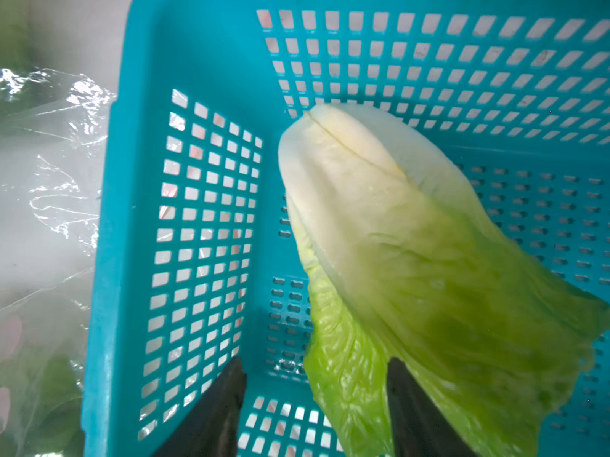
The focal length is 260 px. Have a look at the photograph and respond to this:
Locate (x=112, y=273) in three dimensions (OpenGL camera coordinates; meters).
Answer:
(-0.084, -0.018, -0.114)

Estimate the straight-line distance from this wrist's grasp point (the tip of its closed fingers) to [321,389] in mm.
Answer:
50

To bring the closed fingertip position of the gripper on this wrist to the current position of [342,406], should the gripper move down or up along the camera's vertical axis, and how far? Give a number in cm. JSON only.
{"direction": "down", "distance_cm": 3.0}

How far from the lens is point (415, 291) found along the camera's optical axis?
112 millimetres

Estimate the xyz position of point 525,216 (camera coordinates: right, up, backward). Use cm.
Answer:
(15.7, 0.8, -17.8)

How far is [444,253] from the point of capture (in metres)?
0.112

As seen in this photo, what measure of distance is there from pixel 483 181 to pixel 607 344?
0.132 m

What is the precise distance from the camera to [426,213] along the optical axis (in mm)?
114

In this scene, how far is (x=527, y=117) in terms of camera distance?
0.486ft

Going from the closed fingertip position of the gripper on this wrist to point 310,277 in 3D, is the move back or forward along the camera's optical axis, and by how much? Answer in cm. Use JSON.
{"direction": "forward", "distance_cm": 4.9}

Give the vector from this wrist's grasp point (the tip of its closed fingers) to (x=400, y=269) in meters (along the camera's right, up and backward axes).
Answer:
(0.039, 0.033, -0.018)

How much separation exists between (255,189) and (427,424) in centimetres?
16.5

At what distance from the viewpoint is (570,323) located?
10.7cm

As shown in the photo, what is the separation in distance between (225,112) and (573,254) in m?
0.248

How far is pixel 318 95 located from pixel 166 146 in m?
0.092

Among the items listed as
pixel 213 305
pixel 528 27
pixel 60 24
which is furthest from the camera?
pixel 60 24

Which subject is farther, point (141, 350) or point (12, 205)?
point (12, 205)

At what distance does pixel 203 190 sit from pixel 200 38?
0.229 feet

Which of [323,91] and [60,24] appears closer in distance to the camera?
[323,91]

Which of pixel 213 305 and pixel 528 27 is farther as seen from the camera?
pixel 213 305

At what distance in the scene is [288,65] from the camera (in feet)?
0.461

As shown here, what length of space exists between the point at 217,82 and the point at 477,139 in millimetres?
172

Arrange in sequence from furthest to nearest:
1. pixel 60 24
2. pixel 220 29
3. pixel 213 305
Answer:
pixel 60 24 → pixel 213 305 → pixel 220 29

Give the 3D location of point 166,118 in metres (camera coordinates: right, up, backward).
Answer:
(-0.064, 0.048, -0.122)

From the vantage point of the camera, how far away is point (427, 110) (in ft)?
0.515

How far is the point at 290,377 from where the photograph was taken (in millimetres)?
211

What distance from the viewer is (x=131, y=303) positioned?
119 mm
